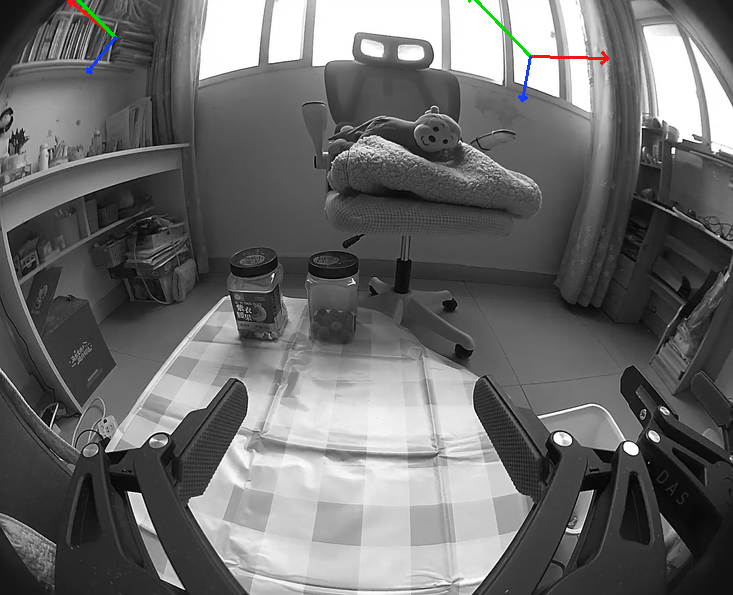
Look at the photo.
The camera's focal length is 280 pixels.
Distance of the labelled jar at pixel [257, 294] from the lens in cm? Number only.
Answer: 48.6
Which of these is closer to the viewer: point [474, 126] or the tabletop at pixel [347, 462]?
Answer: tabletop at pixel [347, 462]
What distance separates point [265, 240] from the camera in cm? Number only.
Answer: 135.6
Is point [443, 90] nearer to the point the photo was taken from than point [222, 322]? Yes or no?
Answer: no
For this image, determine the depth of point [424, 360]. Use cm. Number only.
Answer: 49.4
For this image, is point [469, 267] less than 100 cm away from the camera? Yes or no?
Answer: no
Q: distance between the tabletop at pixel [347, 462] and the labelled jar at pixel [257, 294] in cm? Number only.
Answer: 32.2
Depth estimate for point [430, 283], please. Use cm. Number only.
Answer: 140.3
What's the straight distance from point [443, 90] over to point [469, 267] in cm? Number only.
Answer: 89.1
